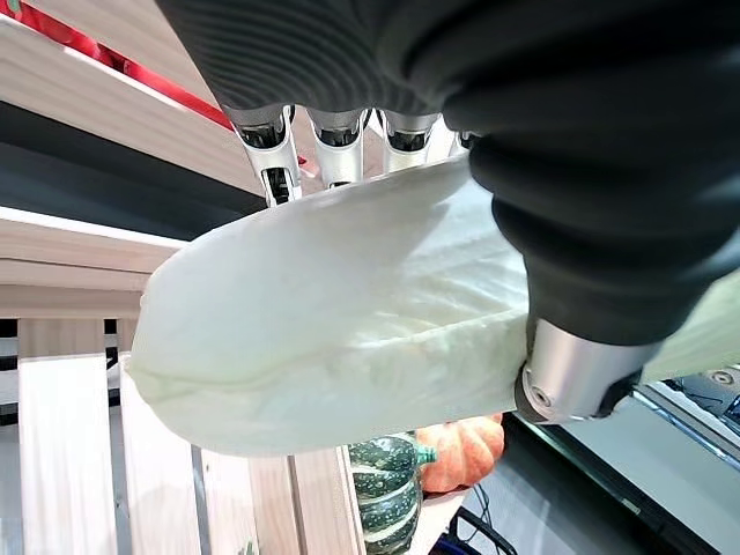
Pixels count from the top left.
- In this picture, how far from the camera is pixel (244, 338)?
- about 10.7 cm
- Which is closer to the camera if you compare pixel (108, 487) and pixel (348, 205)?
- pixel (348, 205)
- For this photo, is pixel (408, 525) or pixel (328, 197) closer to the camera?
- pixel (328, 197)
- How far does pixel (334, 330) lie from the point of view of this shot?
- about 10.8 cm
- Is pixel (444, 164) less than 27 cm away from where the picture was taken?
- yes
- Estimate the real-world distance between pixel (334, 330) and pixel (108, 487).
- about 36.8 cm
